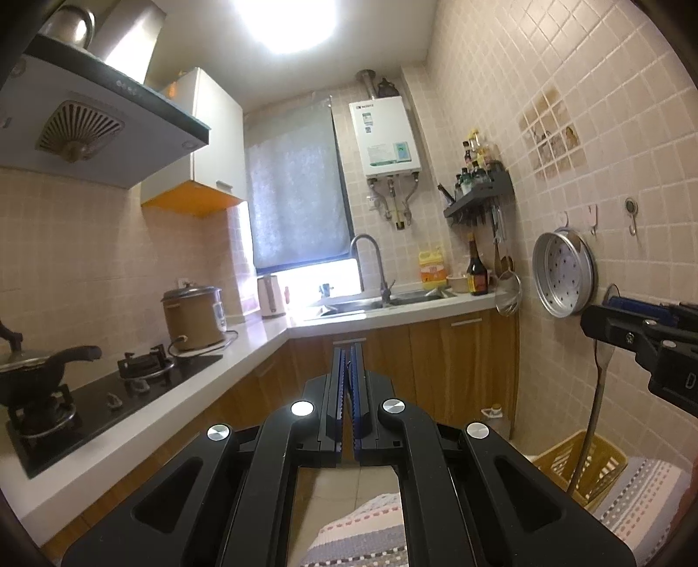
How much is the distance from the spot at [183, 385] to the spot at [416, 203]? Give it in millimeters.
1522
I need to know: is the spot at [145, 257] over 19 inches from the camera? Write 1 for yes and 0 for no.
1
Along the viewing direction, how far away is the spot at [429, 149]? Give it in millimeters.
1389
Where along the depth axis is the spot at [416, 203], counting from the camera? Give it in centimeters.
156.6
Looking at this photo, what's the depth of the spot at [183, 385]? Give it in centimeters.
54.3
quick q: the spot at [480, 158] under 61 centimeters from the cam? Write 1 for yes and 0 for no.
0
